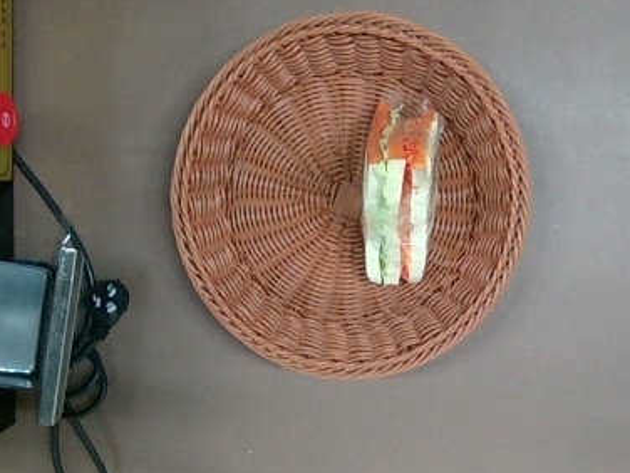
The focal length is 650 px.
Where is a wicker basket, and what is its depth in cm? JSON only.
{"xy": [265, 235], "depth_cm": 57.0}
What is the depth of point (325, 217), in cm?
56.5
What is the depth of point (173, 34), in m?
0.547
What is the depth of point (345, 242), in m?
0.570
